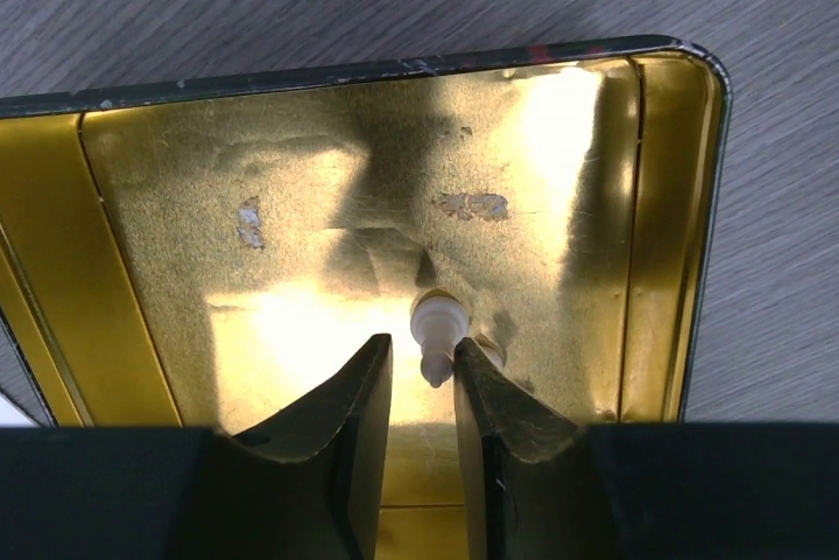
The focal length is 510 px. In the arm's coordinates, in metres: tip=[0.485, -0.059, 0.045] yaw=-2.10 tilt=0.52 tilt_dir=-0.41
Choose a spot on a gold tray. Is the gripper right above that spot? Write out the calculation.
Gold tray: at (220, 232)
Going straight down, the gripper lands at: (420, 338)
Offset right in the picture ≈ -0.066 m
Offset up in the picture ≈ 0.028 m
Picture right, in the arm's axes = (cos(yaw), sin(yaw)) = (cos(-2.10), sin(-2.10)) = (-0.505, -0.863)
Picture up, in the arm's axes = (-sin(yaw), cos(yaw)) = (0.863, -0.505)
Move = offset right · picture right + offset up · picture up = -0.066 · (-0.505, -0.863) + 0.028 · (0.863, -0.505) = (0.057, 0.043) m
Goal = tip + move = (0.485, -0.059) + (0.057, 0.043) = (0.542, -0.016) m
Length of the move = √(0.057² + 0.043²) = 0.071 m
Lined up (within 0.02 m)? 0.071 ≥ 0.02, so no
